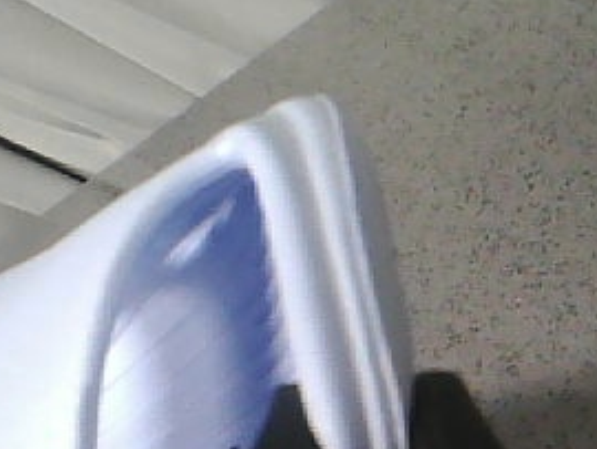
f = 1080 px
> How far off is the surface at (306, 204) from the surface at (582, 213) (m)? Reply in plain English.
Straight-line distance, the surface at (582, 213) to the surface at (306, 204): 0.338 metres.
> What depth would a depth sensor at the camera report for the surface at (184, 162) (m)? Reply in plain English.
The distance from the camera to the surface at (184, 162) is 0.145 metres.
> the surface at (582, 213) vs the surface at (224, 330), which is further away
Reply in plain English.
Out of the surface at (582, 213) and the surface at (224, 330), the one further from the camera is the surface at (582, 213).
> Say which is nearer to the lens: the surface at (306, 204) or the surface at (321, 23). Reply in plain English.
For the surface at (306, 204) versus the surface at (321, 23), closer to the camera is the surface at (306, 204).
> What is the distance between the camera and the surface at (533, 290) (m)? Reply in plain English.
The surface at (533, 290) lies at roughly 0.439 metres from the camera.
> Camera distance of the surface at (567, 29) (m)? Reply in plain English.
From where the picture was taken, the surface at (567, 29) is about 0.492 metres away.
